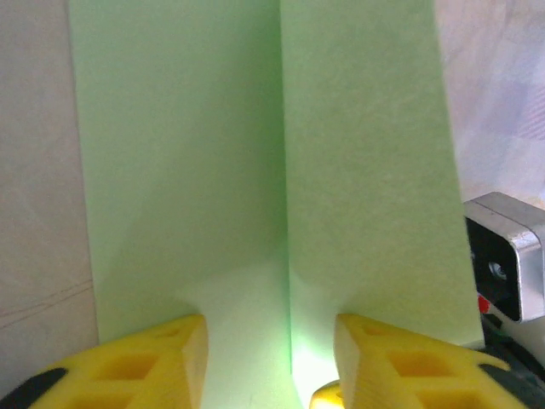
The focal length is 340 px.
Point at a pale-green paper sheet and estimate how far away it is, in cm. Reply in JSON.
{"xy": [179, 78], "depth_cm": 6.7}
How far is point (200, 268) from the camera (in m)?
0.088
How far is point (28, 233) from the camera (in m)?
0.058
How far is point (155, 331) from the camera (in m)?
0.080
